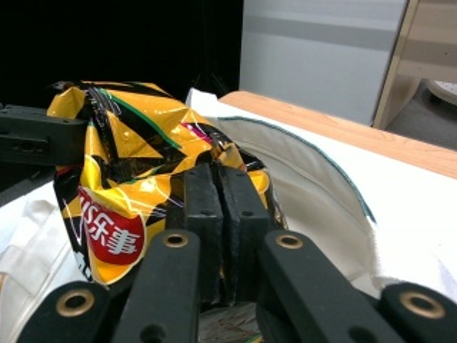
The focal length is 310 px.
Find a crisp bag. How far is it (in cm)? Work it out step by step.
Location: (152, 139)
Endpoints: (56, 193), (224, 136)
Apparent size = sqrt((224 - 56)^2 + (193 - 136)^2) = 177 px
True size ≈ 8.6 cm
Depth = focal length * true size / apparent size = 310 * 8.6 / 177 = 15.1 cm
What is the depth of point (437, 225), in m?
0.294
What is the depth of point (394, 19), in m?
1.131
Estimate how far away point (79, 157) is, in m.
0.146
